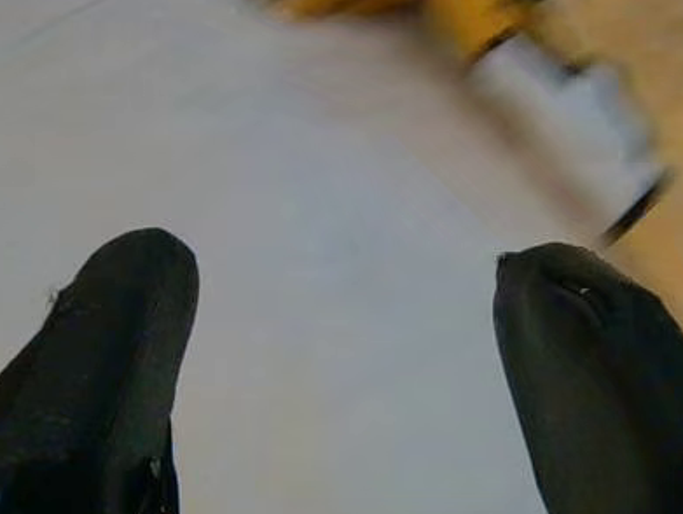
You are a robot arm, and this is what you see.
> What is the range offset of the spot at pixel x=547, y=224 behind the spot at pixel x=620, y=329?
approx. 0.244 meters
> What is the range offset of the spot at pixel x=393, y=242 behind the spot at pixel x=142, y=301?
approx. 0.240 meters
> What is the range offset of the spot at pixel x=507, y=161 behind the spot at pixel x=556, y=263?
approx. 0.259 meters
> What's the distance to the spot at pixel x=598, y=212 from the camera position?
approx. 0.314 meters
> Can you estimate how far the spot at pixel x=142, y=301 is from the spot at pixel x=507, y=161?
approx. 0.295 meters
